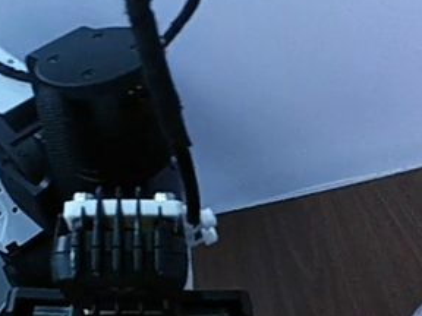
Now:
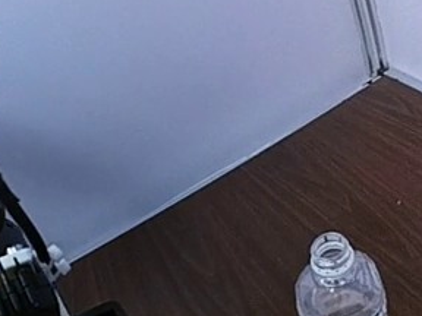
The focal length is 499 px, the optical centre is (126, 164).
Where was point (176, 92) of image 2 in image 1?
[332, 87]
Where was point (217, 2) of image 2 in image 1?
[397, 11]
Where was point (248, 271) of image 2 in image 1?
[351, 287]
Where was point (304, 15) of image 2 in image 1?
out of view
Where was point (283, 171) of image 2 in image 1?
[411, 200]
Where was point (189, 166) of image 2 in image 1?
[320, 164]
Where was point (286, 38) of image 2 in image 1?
out of view
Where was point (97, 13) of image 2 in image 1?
out of view
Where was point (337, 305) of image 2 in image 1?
out of view
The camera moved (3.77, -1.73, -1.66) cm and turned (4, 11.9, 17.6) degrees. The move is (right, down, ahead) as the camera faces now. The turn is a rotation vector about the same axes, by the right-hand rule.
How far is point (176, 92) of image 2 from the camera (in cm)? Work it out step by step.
In image 1: (332, 87)
Lens distortion: too large to triangulate
Depth ≈ 72.2 cm
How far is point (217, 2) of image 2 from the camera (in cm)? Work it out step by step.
In image 1: (397, 11)
Lens distortion: too large to triangulate
Depth ≈ 68.0 cm
